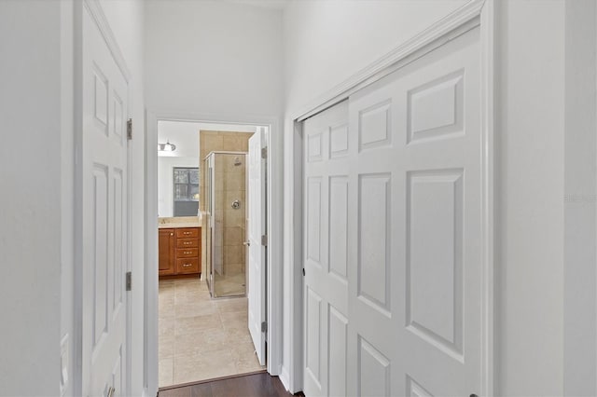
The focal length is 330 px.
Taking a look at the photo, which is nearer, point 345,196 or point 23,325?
point 23,325

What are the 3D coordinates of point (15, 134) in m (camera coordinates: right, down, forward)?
(-0.59, -0.13, 0.70)

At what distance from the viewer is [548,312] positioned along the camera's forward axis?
0.72m

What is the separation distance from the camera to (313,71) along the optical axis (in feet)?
6.71

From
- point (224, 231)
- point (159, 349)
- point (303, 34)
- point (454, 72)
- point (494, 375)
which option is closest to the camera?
point (494, 375)

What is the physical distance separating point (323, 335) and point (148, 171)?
1.62 meters

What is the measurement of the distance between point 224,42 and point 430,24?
1.86 meters

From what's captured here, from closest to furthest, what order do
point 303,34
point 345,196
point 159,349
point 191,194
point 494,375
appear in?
point 494,375 → point 345,196 → point 303,34 → point 159,349 → point 191,194

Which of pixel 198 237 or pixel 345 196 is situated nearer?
pixel 345 196

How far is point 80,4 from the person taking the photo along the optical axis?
877 millimetres

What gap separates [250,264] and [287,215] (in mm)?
1178

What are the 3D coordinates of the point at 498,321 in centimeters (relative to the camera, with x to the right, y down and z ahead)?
(51, 31, 84)

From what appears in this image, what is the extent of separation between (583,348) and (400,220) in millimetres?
662

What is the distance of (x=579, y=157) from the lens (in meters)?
0.69

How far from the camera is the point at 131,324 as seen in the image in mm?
1745

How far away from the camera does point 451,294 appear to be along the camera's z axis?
105cm

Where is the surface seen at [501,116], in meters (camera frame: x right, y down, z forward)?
(0.51, -0.21, 0.83)

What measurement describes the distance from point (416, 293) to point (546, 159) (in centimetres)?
65

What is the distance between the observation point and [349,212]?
1.67 meters

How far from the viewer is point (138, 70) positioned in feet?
6.56

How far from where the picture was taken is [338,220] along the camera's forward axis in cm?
185

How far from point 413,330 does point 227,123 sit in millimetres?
1944
